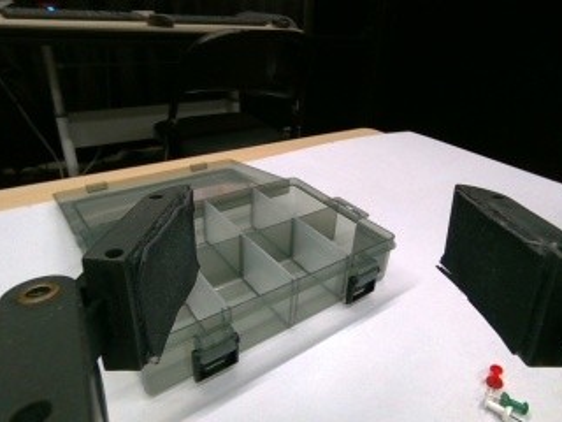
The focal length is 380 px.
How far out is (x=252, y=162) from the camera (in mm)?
512

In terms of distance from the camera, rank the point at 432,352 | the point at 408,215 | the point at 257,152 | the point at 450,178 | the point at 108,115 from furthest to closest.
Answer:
1. the point at 108,115
2. the point at 257,152
3. the point at 450,178
4. the point at 408,215
5. the point at 432,352

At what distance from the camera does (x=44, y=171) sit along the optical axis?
174.5 centimetres

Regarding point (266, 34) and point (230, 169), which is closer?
point (230, 169)

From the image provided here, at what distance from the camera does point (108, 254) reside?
0.07 meters

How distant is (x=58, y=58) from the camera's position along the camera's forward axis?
4.675 feet

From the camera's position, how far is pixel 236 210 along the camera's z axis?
35.5cm

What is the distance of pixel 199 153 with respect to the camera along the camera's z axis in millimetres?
1141

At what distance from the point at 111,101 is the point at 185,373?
1.60 meters

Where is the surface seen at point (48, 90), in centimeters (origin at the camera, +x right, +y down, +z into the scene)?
(-92.4, -47.9, 155.1)

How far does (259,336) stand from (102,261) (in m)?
0.18

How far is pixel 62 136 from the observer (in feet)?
4.90

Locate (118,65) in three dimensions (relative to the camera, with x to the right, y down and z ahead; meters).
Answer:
(-0.643, -0.576, 1.538)

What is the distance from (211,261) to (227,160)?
0.743 ft

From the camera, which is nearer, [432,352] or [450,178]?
[432,352]

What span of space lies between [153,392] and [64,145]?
1.56 meters

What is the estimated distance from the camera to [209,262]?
0.903 ft

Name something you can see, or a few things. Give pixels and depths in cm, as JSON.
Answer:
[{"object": "green pin", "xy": [513, 405], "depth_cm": 21.0}, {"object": "red pin", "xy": [494, 375], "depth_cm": 22.3}]
